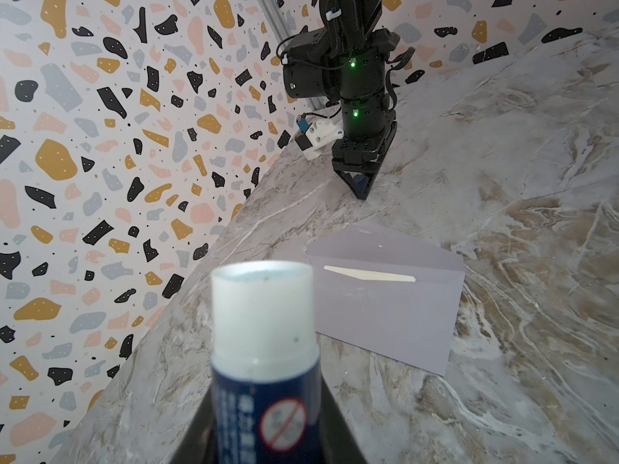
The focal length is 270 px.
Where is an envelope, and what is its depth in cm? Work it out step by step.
Location: (386, 279)
Edges: (313, 266), (456, 316)
Size in pixels = √((456 − 313)² + (316 − 266)²) = 151 px
Actual size ≈ 19.3 cm
Distance from the camera = focal length × actual size ÷ size in pixels = 270 × 19.3 ÷ 151 = 34.5 cm
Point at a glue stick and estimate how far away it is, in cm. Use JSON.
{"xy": [265, 387], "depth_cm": 5.6}
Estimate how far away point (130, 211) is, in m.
0.574
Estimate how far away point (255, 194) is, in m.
0.706
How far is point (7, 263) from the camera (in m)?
0.459
